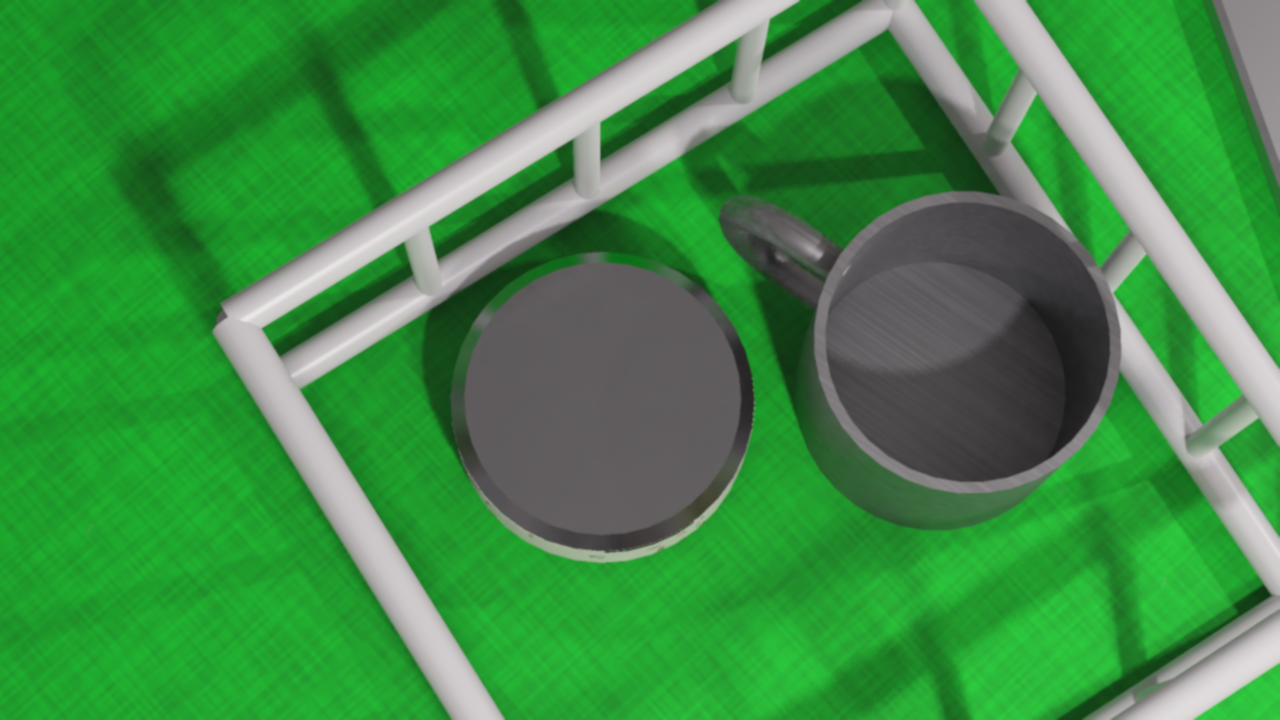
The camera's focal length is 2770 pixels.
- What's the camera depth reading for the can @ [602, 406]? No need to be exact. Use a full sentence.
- The depth at the can @ [602, 406] is 77 cm.
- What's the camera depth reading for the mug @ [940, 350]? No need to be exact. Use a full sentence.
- The depth at the mug @ [940, 350] is 81 cm.
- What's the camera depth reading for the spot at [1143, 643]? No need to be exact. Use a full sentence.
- The depth at the spot at [1143, 643] is 80 cm.
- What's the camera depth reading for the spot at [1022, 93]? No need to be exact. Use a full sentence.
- The depth at the spot at [1022, 93] is 75 cm.
